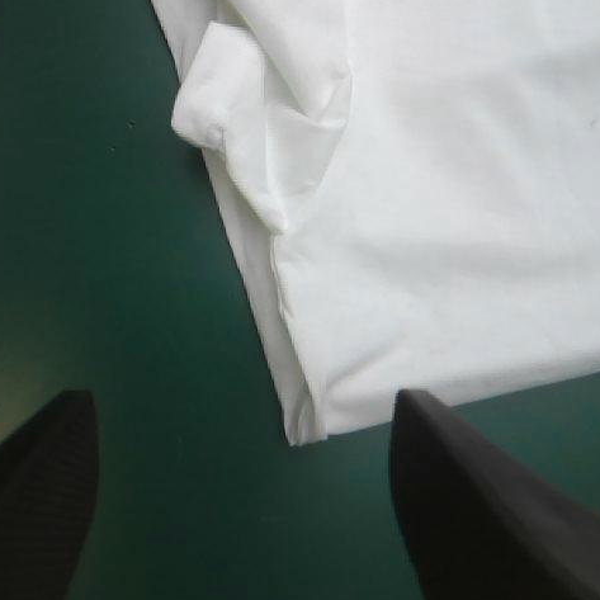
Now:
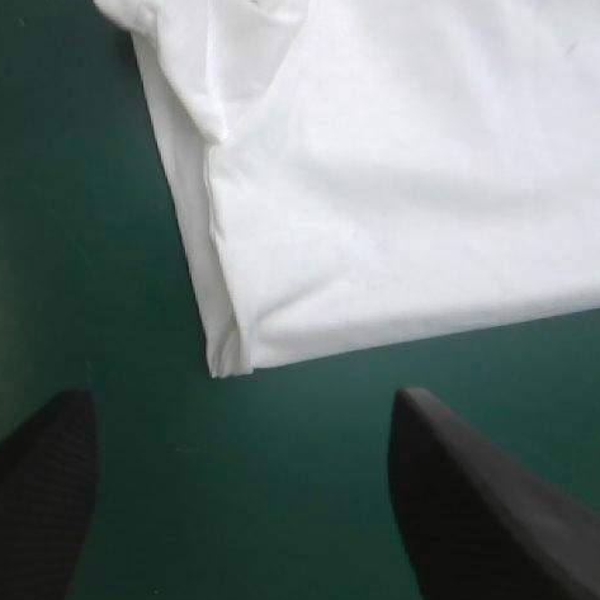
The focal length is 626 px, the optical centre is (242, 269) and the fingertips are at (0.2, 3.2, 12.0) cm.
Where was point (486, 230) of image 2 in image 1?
[533, 293]
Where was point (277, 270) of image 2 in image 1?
[342, 341]
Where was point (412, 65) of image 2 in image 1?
[447, 152]
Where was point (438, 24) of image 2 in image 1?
[467, 114]
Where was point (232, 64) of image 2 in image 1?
[288, 165]
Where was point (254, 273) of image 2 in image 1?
[321, 344]
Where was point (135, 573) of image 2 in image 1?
out of view
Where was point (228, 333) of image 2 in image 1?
[302, 401]
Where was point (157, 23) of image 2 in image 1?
[224, 139]
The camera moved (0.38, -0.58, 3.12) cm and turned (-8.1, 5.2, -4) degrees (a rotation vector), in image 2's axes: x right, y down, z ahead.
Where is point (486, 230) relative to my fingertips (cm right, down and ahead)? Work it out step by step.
Same point in image 1: (533, 293)
Lens distortion: small
Without the rotation = (533, 293) rotated by (8.1, -5.2, 4) degrees = (468, 223)
Parallax in x = 468 - 486 = -18 px
Pixels from centre = 468 - 242 = 226 px
Depth = (focal length × move right - pixels from centre × move ahead) / parallax = (626 × 0.38 - 226 × 3.12) / (-18) = (237.88 - 705.12) / (-18) = -467.24 / (-18) = 26.0 cm
Right of the camera = (x - centre x) × depth / focal length = (486 - 242) × 26.0 / 626 = 10.1 cm
Down from the camera = (y - centre y) × depth / focal length = (230 - 269) × 26.0 / 626 = -1.6 cm
From the fingertips = (right, down, depth) - fingertips = (10.1, -1.6, 26.0) - (0.2, 3.2, 12.0) = (9.9, -4.8, 14.0) cm
Is that point where the fingertips would close? no
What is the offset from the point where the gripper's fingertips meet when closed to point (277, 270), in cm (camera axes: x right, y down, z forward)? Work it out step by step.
Same point in image 1: (342, 341)
Lens distortion: small
Without the rotation = (342, 341) rotated by (8.1, -5.2, 4) degrees = (282, 257)
Parallax in y = 257 - 270 = -13 px
Pixels from centre = 257 - 269 = -12 px
Depth = (focal length × move down - pixels from centre × move ahead) / parallax = (626 × (-0.58) - (-12) × 3.12) / (-13) = (-363.08 - (-37.44)) / (-13) = -325.64 / (-13) = 25.0 cm
Right of the camera = (x - centre x) × depth / focal length = (277 - 242) × 25.0 / 626 = 1.4 cm
Down from the camera = (y - centre y) × depth / focal length = (270 - 269) × 25.0 / 626 = 0.0 cm
From the fingertips = (right, down, depth) - fingertips = (1.4, 0.0, 25.0) - (0.2, 3.2, 12.0) = (1.2, -3.2, 13.0) cm
Is that point where the fingertips would close? no
